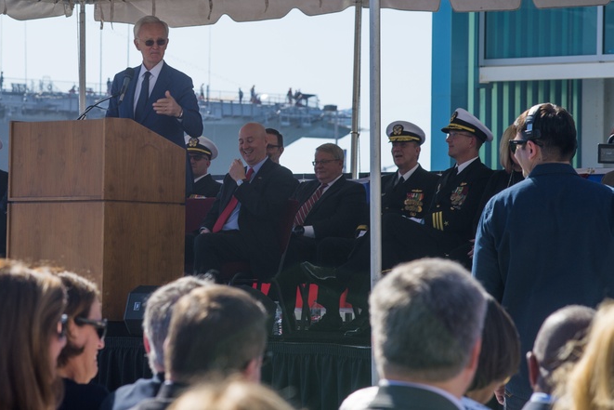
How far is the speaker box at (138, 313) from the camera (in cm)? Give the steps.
Edges: (147, 285), (130, 334)
Physical size ≈ 25.6 cm
Apparent size = √((147 − 130)² + (334 − 285)²) = 52 px
Focal length ≈ 2380 px
Depth = focal length × physical size / apparent size = 2380 × 25.6 / 52 = 1171.7 cm
